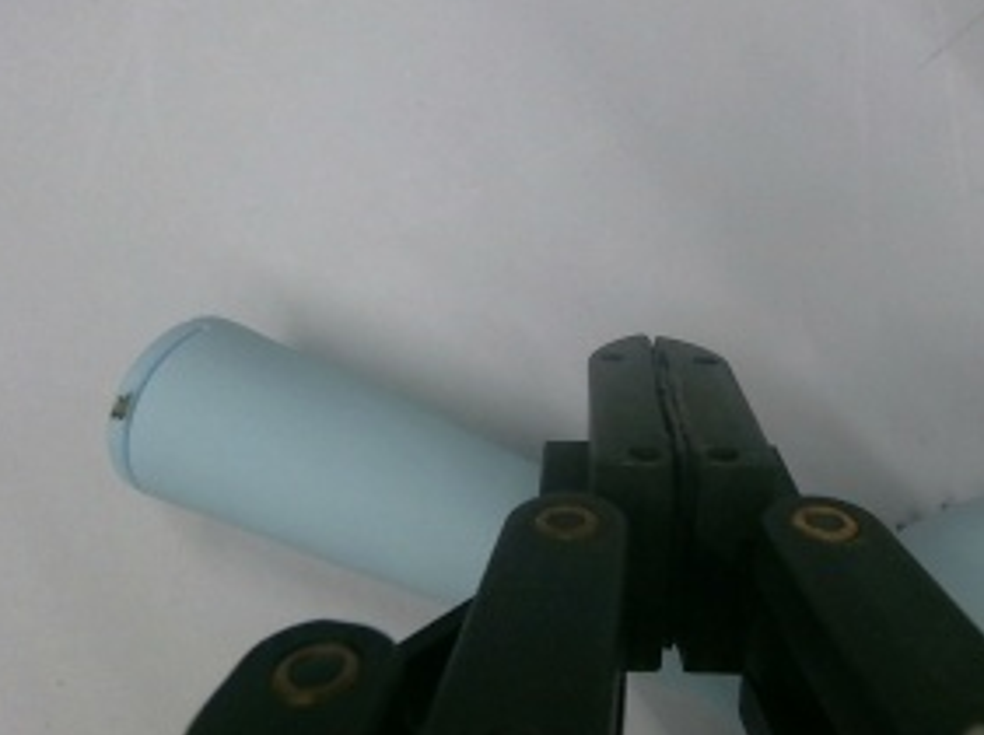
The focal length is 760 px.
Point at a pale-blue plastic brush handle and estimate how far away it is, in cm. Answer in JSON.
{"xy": [253, 435], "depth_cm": 12.4}
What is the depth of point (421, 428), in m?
0.118
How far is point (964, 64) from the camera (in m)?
0.136
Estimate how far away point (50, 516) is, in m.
0.142
